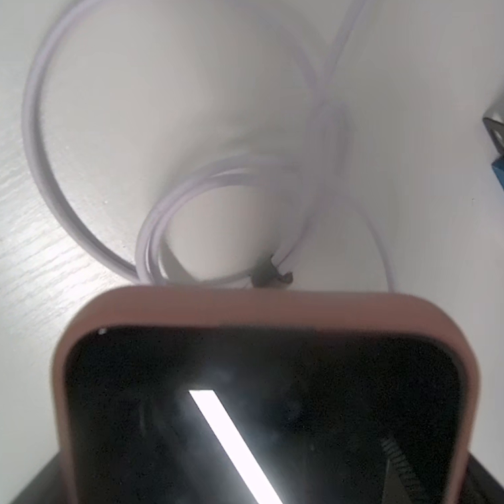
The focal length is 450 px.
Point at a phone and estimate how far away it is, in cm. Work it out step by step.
Location: (266, 419)
Endpoints: (61, 450), (466, 450)
Apparent span = 466 - 61 = 405 px
Physical span ≈ 7.2 cm
Depth = focal length * physical span / apparent span = 450 * 7.2 / 405 = 8.0 cm
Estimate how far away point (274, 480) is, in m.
0.083
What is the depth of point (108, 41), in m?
0.158
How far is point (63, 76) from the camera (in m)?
0.160
